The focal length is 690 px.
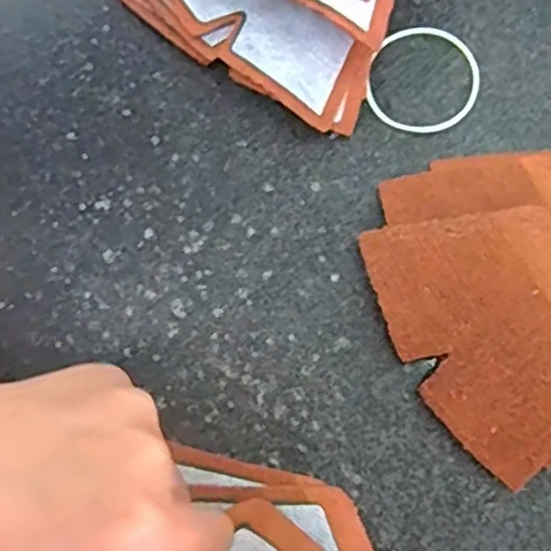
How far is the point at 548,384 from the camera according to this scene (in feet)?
0.789

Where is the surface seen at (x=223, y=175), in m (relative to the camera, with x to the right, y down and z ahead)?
(-0.020, -0.042, 0.295)

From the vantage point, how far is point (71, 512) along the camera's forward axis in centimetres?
20.5

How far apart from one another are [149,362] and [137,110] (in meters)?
0.108

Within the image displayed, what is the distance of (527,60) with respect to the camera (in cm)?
28.6

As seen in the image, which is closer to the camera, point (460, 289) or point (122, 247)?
point (460, 289)

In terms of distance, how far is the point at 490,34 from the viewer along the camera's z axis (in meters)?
0.290

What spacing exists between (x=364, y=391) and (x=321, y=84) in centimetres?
12.5

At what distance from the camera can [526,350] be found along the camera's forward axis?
0.244 meters

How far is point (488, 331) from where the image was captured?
0.249m

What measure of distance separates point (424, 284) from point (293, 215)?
2.51 inches

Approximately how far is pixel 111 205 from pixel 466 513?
191 millimetres

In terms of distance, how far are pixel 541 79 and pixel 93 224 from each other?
0.654ft

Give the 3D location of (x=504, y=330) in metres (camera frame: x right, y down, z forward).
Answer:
(0.086, 0.020, 0.247)

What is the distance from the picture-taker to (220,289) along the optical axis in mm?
287

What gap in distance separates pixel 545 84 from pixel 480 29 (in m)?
0.037

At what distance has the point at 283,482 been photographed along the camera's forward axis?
26.4 cm

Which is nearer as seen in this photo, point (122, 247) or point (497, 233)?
point (497, 233)

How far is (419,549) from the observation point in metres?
0.258

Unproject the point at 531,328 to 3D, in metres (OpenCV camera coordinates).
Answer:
(0.095, 0.020, 0.244)
